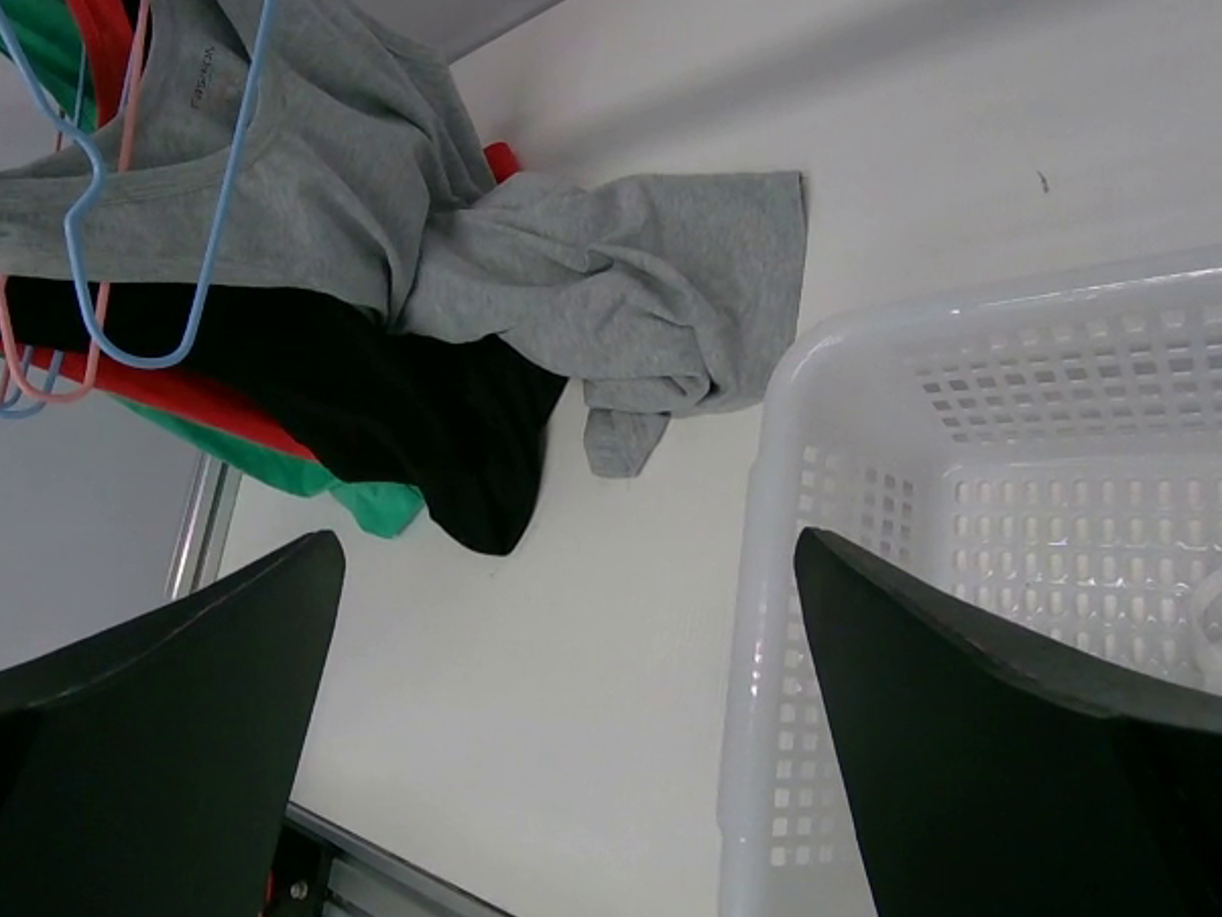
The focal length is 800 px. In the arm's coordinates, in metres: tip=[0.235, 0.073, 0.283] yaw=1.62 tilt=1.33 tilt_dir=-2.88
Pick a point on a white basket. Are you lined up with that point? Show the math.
White basket: at (1011, 442)
Spot straight below the gripper: (978, 665)
Gap right in the image ≈ 0.033 m
Gap up in the image ≈ 0.089 m
Image right, in the arm's axes = (cos(yaw), sin(yaw)) = (cos(1.62), sin(1.62)) = (-0.049, 0.999)
Image up, in the arm's axes = (-sin(yaw), cos(yaw)) = (-0.999, -0.049)
Move = gap right × image right + gap up × image up = 0.033 × (-0.049, 0.999) + 0.089 × (-0.999, -0.049) = (-0.091, 0.029) m
Goal = tip + move = (0.235, 0.073) + (-0.091, 0.029) = (0.144, 0.102) m
Length of the move = √((-0.091)² + 0.029²) = 0.096 m
Lined up (within 0.02 m)? 0.096 ≥ 0.02, so no
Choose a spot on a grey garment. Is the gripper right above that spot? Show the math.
Grey garment: at (649, 289)
Spot straight below the gripper: (978, 665)
Gap right in the image ≈ -0.137 m
Gap up in the image ≈ 0.227 m
Image right, in the arm's axes = (cos(yaw), sin(yaw)) = (cos(1.62), sin(1.62)) = (-0.049, 0.999)
Image up, in the arm's axes = (-sin(yaw), cos(yaw)) = (-0.999, -0.049)
Move = gap right × image right + gap up × image up = -0.137 × (-0.049, 0.999) + 0.227 × (-0.999, -0.049) = (-0.220, -0.148) m
Goal = tip + move = (0.235, 0.073) + (-0.220, -0.148) = (0.015, -0.075) m
Length of the move = √((-0.220)² + (-0.148)²) = 0.265 m
Lined up (within 0.02 m)? 0.265 ≥ 0.02, so no
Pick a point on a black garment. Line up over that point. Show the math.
Black garment: at (442, 417)
Spot straight below the gripper: (978, 665)
Gap right in the image ≈ -0.296 m
Gap up in the image ≈ 0.180 m
Image right, in the arm's axes = (cos(yaw), sin(yaw)) = (cos(1.62), sin(1.62)) = (-0.049, 0.999)
Image up, in the arm's axes = (-sin(yaw), cos(yaw)) = (-0.999, -0.049)
Move = gap right × image right + gap up × image up = -0.296 × (-0.049, 0.999) + 0.180 × (-0.999, -0.049) = (-0.165, -0.305) m
Goal = tip + move = (0.235, 0.073) + (-0.165, -0.305) = (0.070, -0.232) m
Length of the move = √((-0.165)² + (-0.305)²) = 0.347 m
Lined up before moving (within 0.02 m)? 0.347 ≥ 0.02, so no
